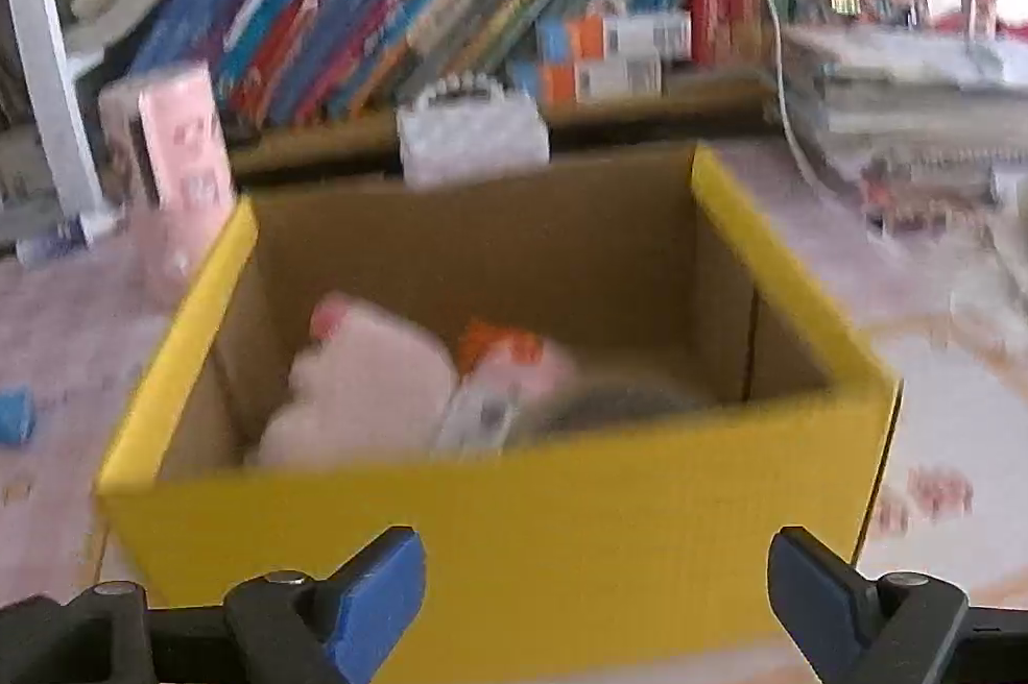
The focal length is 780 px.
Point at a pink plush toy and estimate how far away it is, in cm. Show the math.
Position in the image: (373, 390)
Edges: (290, 373), (436, 433)
Size in pixels = sqrt((436 - 290)^2 + (433 - 373)^2) = 158 px
Actual size: about 6.6 cm
Distance = focal length * actual size / size in pixels = 780 * 6.6 / 158 = 32.6 cm
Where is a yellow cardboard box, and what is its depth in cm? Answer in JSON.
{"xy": [617, 545], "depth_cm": 22.6}
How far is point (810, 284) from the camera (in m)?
0.265
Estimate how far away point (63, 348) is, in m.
0.467
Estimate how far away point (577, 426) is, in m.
0.286
